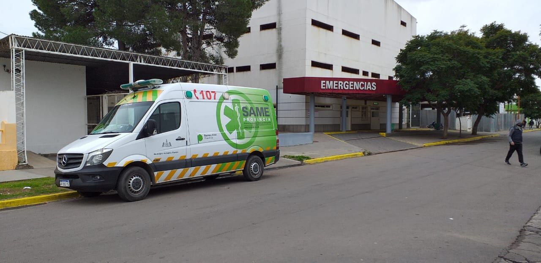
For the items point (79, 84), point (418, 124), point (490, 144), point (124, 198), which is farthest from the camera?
point (418, 124)

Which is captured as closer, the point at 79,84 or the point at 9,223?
the point at 9,223

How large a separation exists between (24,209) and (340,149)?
49.3ft

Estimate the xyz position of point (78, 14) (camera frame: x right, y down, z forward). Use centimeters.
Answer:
(-1002, -611, 2006)

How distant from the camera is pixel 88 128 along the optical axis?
1853 centimetres

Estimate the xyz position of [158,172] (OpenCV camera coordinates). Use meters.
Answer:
(-2.54, 0.93, 8.71)

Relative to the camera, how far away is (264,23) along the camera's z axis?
30219 mm

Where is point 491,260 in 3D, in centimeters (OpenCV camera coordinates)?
(266, 155, 462)

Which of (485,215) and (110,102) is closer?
(485,215)

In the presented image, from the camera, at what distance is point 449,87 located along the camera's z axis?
2597 cm

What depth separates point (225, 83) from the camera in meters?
19.8

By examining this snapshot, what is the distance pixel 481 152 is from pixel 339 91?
9603mm

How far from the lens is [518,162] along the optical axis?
14.9 m

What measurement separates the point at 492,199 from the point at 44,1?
22025 mm

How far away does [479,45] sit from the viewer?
88.6ft

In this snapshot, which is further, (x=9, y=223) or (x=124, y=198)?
(x=124, y=198)

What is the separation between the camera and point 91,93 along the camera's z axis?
2738cm

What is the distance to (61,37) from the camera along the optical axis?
62.2 feet

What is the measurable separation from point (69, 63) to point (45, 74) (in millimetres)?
1056

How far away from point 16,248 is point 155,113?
416 cm

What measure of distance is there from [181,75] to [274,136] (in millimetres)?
10901

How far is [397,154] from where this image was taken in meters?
19.3

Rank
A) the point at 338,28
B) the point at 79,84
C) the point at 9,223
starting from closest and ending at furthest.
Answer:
the point at 9,223 → the point at 79,84 → the point at 338,28
